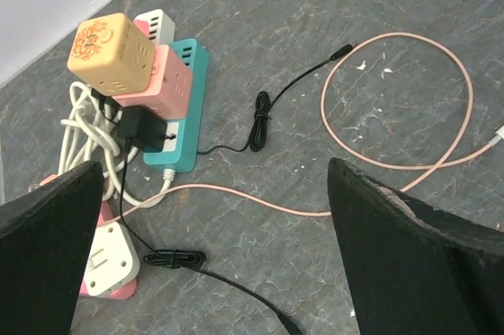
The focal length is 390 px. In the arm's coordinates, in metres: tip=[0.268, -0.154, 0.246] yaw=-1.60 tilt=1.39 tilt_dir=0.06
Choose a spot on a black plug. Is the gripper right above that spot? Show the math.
Black plug: at (140, 127)
Spot straight below the gripper: (335, 253)
Gap right in the image ≈ -0.161 m
Gap up in the image ≈ 0.124 m
Image right, in the arm's axes = (cos(yaw), sin(yaw)) = (cos(-1.60), sin(-1.60)) = (-0.029, -1.000)
Image up, in the arm's axes = (-sin(yaw), cos(yaw)) = (1.000, -0.029)
Move = gap right × image right + gap up × image up = -0.161 × (-0.029, -1.000) + 0.124 × (1.000, -0.029) = (0.129, 0.157) m
Goal = tip + move = (0.268, -0.154) + (0.129, 0.157) = (0.397, 0.003) m
Length of the move = √(0.129² + 0.157²) = 0.203 m
Lined up (within 0.02 m)? 0.203 ≥ 0.02, so no
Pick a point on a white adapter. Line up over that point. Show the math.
White adapter: at (157, 23)
Spot straight below the gripper: (335, 253)
Gap right in the image ≈ -0.179 m
Gap up in the image ≈ 0.298 m
Image right, in the arm's axes = (cos(yaw), sin(yaw)) = (cos(-1.60), sin(-1.60)) = (-0.029, -1.000)
Image up, in the arm's axes = (-sin(yaw), cos(yaw)) = (1.000, -0.029)
Move = gap right × image right + gap up × image up = -0.179 × (-0.029, -1.000) + 0.298 × (1.000, -0.029) = (0.303, 0.170) m
Goal = tip + move = (0.268, -0.154) + (0.303, 0.170) = (0.571, 0.016) m
Length of the move = √(0.303² + 0.170²) = 0.347 m
Lined up already (within 0.02 m)? 0.347 ≥ 0.02, so no
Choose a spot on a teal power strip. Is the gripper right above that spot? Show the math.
Teal power strip: at (189, 139)
Spot straight below the gripper: (335, 253)
Gap right in the image ≈ -0.136 m
Gap up in the image ≈ 0.128 m
Image right, in the arm's axes = (cos(yaw), sin(yaw)) = (cos(-1.60), sin(-1.60)) = (-0.029, -1.000)
Image up, in the arm's axes = (-sin(yaw), cos(yaw)) = (1.000, -0.029)
Move = gap right × image right + gap up × image up = -0.136 × (-0.029, -1.000) + 0.128 × (1.000, -0.029) = (0.132, 0.132) m
Goal = tip + move = (0.268, -0.154) + (0.132, 0.132) = (0.400, -0.022) m
Length of the move = √(0.132² + 0.132²) = 0.187 m
Lined up (within 0.02 m)? 0.187 ≥ 0.02, so no
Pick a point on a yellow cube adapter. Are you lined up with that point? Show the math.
Yellow cube adapter: at (111, 53)
Spot straight below the gripper: (335, 253)
Gap right in the image ≈ -0.139 m
Gap up in the image ≈ 0.157 m
Image right, in the arm's axes = (cos(yaw), sin(yaw)) = (cos(-1.60), sin(-1.60)) = (-0.029, -1.000)
Image up, in the arm's axes = (-sin(yaw), cos(yaw)) = (1.000, -0.029)
Move = gap right × image right + gap up × image up = -0.139 × (-0.029, -1.000) + 0.157 × (1.000, -0.029) = (0.161, 0.134) m
Goal = tip + move = (0.268, -0.154) + (0.161, 0.134) = (0.429, -0.020) m
Length of the move = √(0.161² + 0.134²) = 0.209 m
Lined up (within 0.02 m)? 0.209 ≥ 0.02, so no
